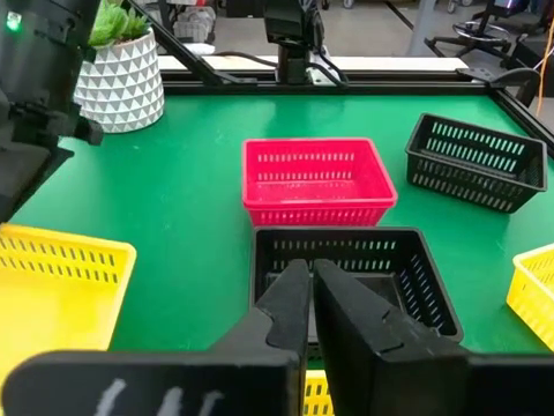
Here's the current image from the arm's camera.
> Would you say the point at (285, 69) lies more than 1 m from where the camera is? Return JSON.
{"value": false}
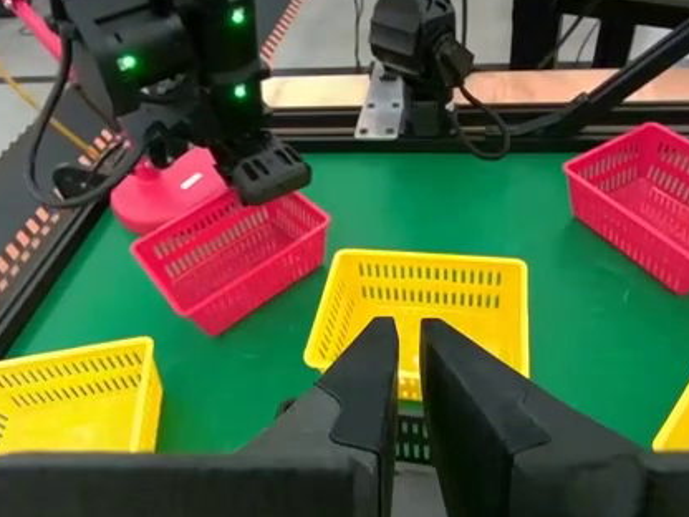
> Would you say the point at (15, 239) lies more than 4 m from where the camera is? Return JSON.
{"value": false}
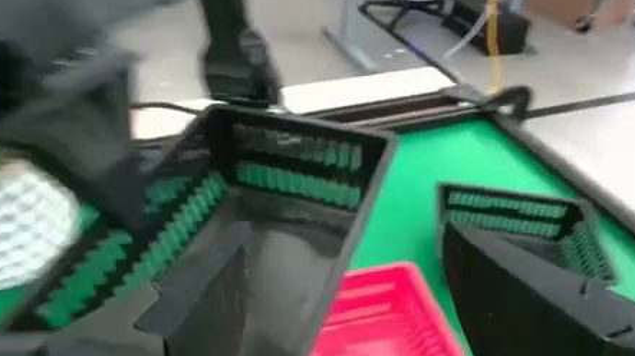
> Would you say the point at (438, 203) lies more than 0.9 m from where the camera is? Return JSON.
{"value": false}
